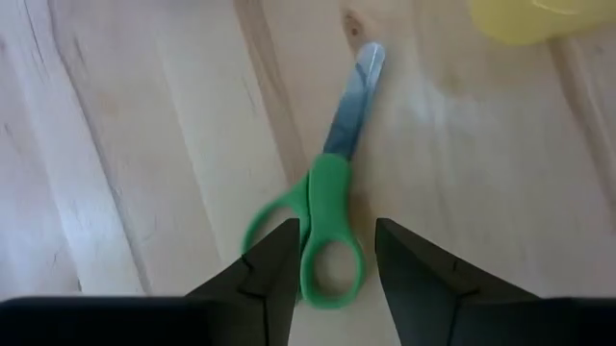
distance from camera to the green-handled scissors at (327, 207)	132 millimetres
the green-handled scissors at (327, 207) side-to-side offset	3 millimetres to the left
